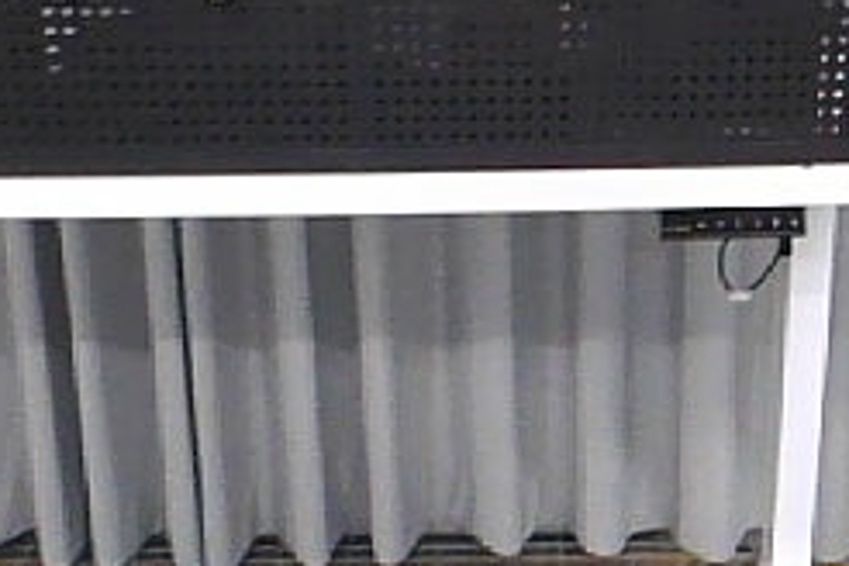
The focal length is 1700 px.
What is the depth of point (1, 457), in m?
2.421
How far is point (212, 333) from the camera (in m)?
2.248
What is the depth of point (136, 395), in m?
2.336
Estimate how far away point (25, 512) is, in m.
2.485
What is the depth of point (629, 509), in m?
2.462
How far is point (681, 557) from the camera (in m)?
2.500
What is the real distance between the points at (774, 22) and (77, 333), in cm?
124.0
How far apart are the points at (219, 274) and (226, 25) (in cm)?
83.5
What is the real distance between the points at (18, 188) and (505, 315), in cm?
93.5
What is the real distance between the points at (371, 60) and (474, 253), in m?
0.825
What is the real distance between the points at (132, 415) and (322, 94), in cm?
102.2
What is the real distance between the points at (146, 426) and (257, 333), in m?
0.212
